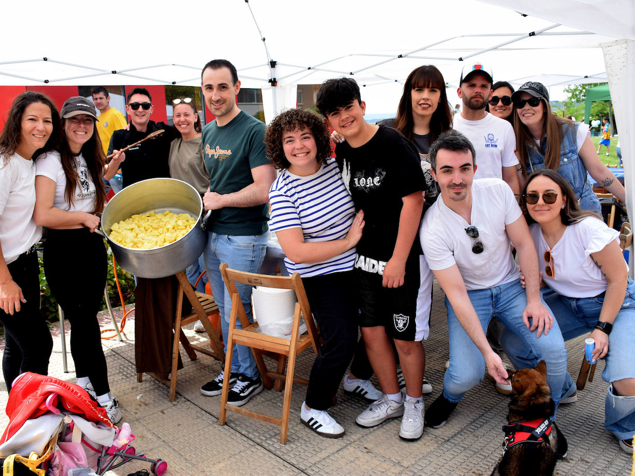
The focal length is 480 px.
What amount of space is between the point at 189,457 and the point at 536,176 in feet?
7.73

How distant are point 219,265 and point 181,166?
36.9 inches

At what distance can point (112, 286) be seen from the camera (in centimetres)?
525

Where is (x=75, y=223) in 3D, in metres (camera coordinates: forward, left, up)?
(2.71, 1.39, 0.08)

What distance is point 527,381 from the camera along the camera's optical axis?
2085 mm

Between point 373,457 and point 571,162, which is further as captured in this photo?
point 571,162

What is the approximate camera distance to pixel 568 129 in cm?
324

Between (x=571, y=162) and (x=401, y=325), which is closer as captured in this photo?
(x=401, y=325)

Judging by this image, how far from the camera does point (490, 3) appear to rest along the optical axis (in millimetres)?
2173

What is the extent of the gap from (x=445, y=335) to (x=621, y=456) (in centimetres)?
171

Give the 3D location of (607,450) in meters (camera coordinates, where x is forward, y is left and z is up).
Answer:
(2.41, -1.44, -1.06)

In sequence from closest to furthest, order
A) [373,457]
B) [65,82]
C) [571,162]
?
1. [373,457]
2. [571,162]
3. [65,82]

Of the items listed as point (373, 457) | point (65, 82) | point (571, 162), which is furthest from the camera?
point (65, 82)

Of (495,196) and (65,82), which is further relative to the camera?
(65,82)

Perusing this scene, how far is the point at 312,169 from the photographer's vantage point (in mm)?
2586

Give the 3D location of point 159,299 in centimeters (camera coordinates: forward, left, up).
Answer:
(318, 106, -41)

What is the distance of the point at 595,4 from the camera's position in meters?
2.83

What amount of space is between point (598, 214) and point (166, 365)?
2.82 metres

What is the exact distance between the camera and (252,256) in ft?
9.82

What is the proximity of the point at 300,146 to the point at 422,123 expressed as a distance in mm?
943

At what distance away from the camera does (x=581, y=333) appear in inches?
109

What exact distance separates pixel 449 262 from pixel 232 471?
1522 mm

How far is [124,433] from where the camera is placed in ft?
7.58
